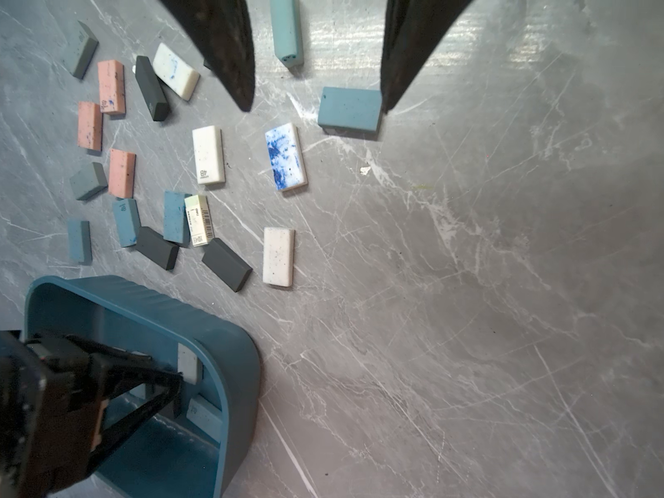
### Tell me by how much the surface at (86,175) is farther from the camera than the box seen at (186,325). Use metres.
0.074

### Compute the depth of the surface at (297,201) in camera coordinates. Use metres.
0.227

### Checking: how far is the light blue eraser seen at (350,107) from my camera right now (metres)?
0.199

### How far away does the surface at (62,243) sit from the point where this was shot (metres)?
0.326

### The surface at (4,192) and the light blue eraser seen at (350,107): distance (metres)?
0.484

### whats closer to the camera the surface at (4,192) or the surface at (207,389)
surface at (207,389)

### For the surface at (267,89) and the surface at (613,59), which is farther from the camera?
surface at (267,89)

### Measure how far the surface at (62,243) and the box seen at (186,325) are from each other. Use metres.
0.255

